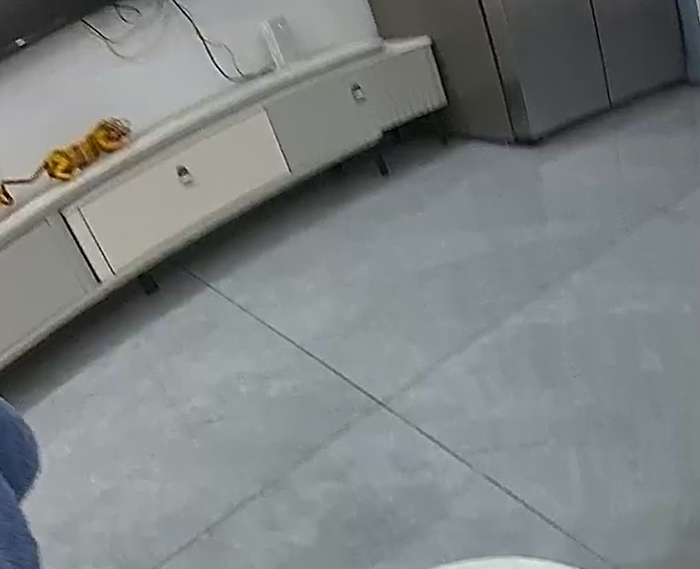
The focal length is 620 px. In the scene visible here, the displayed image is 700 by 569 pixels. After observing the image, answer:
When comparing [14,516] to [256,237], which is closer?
[14,516]

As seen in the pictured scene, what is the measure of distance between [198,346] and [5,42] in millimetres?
1055

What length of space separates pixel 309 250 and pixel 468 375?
28.63 inches

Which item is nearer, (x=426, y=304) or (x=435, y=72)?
(x=426, y=304)

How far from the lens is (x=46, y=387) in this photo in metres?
1.458

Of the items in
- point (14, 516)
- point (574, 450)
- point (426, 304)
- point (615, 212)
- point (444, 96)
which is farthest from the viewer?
point (444, 96)

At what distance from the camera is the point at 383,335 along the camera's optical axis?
1.134m

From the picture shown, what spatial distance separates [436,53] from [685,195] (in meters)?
0.938

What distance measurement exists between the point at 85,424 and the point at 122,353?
0.260 metres

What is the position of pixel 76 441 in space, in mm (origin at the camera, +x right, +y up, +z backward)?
(-583, -301, -1182)

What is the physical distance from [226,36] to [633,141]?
1.257m

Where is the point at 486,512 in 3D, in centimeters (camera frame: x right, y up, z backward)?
(16.8, -27.7, -70.6)

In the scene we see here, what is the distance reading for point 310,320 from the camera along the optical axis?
1269 millimetres

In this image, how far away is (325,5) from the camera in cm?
196.4

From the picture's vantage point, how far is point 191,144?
1582 mm

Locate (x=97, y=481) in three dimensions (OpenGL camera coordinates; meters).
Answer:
(-0.475, -0.340, -1.032)

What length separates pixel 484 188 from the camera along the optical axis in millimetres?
1608

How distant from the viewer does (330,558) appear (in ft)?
2.358

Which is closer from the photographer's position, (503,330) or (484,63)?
(503,330)

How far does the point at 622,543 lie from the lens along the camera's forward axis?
1.970 feet

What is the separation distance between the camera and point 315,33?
6.479ft

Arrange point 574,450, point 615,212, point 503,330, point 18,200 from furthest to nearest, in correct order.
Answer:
point 18,200 → point 615,212 → point 503,330 → point 574,450

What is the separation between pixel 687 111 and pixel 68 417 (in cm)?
203.9
